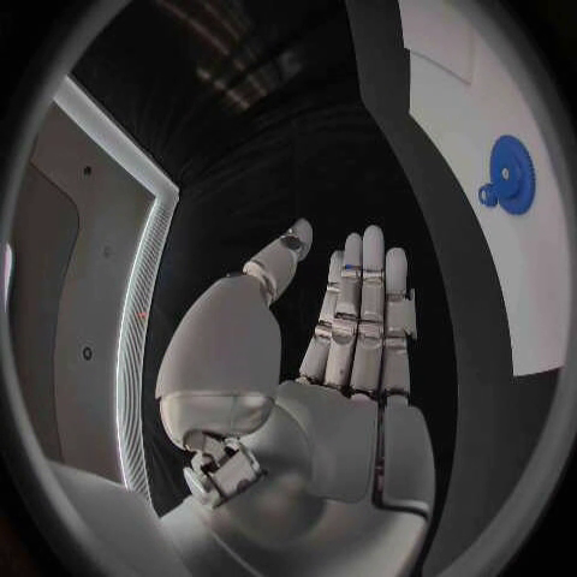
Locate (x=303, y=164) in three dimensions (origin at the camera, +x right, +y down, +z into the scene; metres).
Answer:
(0.066, -0.529, 0.768)

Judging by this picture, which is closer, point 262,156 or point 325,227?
point 325,227

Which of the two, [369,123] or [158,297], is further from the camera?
[158,297]

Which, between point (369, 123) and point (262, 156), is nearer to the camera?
point (369, 123)

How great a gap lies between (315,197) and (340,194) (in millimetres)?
115

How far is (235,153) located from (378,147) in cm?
99.9

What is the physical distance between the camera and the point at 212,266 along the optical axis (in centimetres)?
85.2

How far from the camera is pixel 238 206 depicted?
0.880m

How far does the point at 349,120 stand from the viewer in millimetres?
728

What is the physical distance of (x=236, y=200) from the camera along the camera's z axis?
0.904 m

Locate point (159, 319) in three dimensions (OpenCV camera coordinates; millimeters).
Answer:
(-1000, 182, 999)

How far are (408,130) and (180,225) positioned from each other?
1476mm

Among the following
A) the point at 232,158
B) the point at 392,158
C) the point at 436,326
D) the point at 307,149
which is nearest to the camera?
the point at 436,326

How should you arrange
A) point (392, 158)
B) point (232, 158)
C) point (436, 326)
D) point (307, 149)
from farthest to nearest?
point (232, 158) > point (307, 149) > point (392, 158) > point (436, 326)

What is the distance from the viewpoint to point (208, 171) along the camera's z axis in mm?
1157

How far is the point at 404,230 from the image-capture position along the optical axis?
20.62 inches

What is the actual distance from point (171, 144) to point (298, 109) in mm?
1042

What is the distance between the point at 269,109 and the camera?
2.824ft

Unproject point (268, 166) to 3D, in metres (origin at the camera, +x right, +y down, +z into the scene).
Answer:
(-0.133, -0.584, 0.865)

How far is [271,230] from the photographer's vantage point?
2.451 ft

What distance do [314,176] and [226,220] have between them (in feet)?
1.757

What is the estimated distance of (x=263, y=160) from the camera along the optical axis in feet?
2.939

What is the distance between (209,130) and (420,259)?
1.457m
